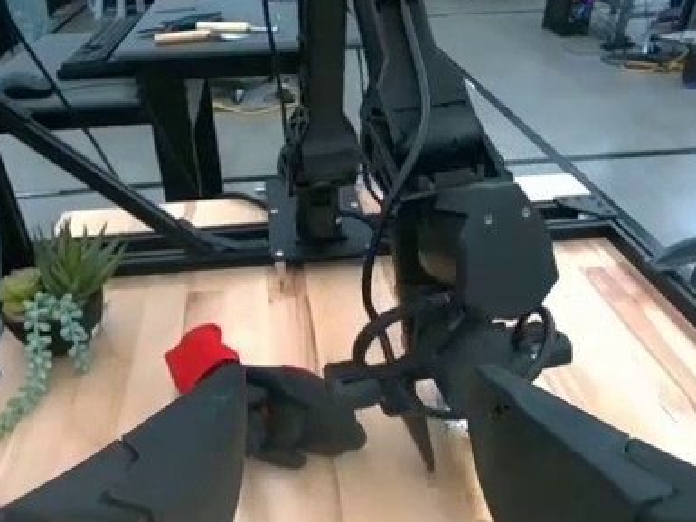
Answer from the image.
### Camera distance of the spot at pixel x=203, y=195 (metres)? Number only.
1.247

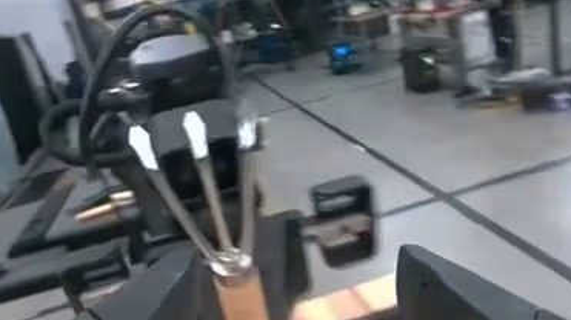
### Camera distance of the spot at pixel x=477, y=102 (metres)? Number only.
4.968

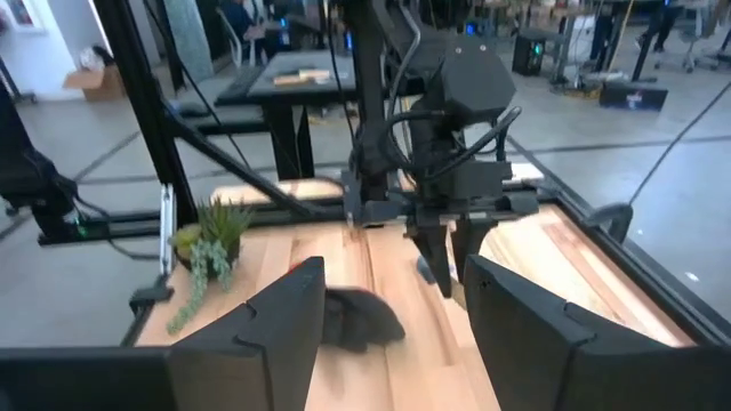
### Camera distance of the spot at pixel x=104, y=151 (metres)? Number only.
3.467

